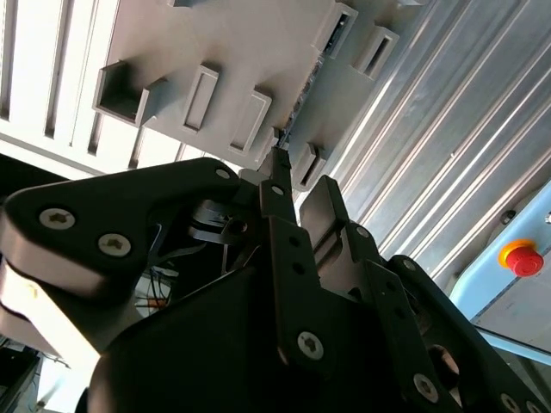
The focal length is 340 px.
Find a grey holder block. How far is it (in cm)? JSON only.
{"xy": [131, 107], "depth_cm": 28.1}
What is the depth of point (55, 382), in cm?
170.1
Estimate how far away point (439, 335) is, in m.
0.103
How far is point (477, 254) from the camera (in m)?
0.382
